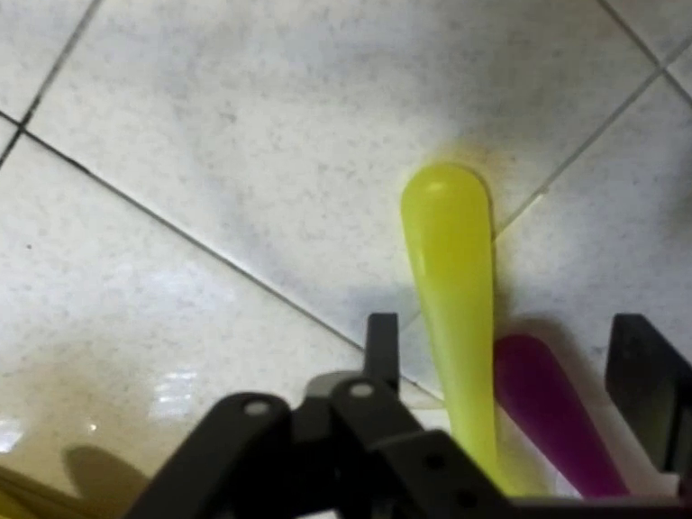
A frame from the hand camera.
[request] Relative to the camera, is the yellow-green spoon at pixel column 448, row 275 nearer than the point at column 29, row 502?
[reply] Yes.
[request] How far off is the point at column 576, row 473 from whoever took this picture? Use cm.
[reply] 20.0
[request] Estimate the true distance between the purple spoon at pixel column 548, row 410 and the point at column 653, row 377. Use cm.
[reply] 5.4
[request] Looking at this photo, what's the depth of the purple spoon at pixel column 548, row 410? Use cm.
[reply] 18.9
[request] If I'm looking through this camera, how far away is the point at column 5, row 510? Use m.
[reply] 0.205
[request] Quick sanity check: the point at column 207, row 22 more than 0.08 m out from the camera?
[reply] Yes.
